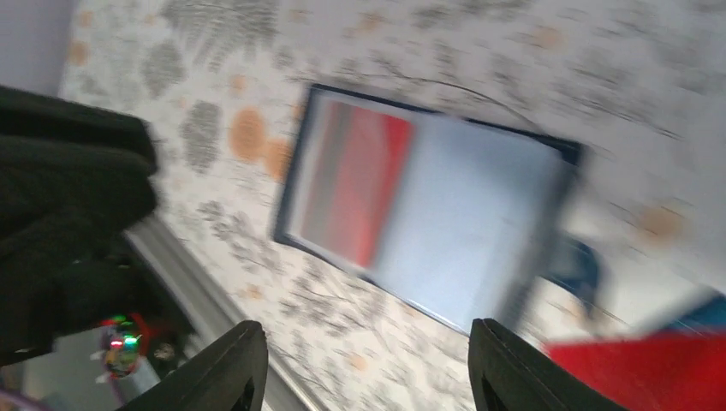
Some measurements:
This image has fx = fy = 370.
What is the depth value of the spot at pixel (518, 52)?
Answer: 17.2 centimetres
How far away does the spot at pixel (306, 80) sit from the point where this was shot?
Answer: 24.3 centimetres
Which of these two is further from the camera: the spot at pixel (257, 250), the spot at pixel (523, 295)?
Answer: the spot at pixel (257, 250)
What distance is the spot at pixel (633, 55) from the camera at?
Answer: 14.8 centimetres
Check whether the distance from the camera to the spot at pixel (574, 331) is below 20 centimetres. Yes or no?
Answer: yes
